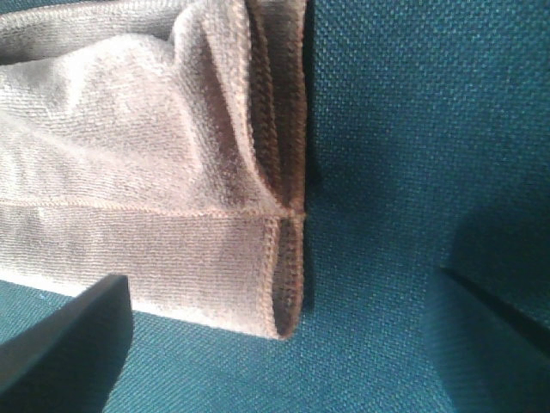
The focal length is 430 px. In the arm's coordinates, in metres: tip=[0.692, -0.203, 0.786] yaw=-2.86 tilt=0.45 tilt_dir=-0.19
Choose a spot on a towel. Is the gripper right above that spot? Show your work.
Towel: at (153, 115)
Where the gripper would land: (297, 280)
Error right in the picture ≈ -0.041 m
Error up in the picture ≈ 0.052 m
Picture right, in the arm's axes = (cos(yaw), sin(yaw)) = (cos(-2.86), sin(-2.86)) = (-0.961, -0.278)
Picture up, in the arm's axes = (-sin(yaw), cos(yaw)) = (0.278, -0.961)
Move = error right · picture right + error up · picture up = -0.041 · (-0.961, -0.278) + 0.052 · (0.278, -0.961) = (0.054, -0.039) m
New position = tip + move = (0.692, -0.203) + (0.054, -0.039) = (0.746, -0.242) m
Distance to move = √(0.054² + (-0.039)²) = 0.067 m
Lined up (within 0.02 m)? 0.067 ≥ 0.02, so no
